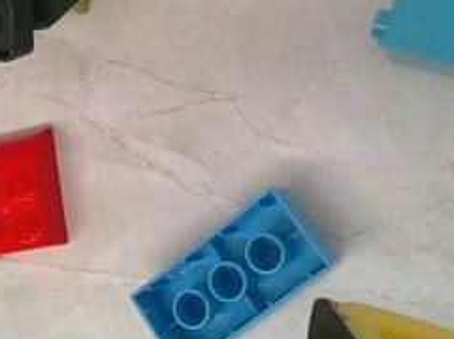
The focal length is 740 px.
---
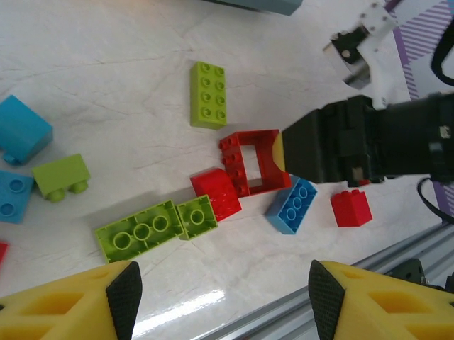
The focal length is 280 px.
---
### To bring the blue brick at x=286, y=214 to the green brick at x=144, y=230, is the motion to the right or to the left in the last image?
Left

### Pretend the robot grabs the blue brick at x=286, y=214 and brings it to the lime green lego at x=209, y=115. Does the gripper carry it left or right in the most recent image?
Left

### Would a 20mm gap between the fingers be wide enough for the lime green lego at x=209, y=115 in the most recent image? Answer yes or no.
No

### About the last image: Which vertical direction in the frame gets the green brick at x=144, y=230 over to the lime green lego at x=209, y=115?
Up

